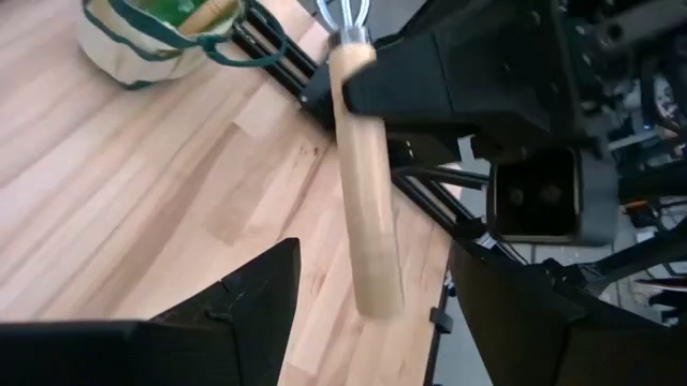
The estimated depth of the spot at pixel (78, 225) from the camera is 344 mm.
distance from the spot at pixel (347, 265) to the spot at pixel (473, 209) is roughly 357 mm
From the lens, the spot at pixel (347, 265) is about 536 mm away.
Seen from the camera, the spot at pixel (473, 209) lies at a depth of 751 mm.
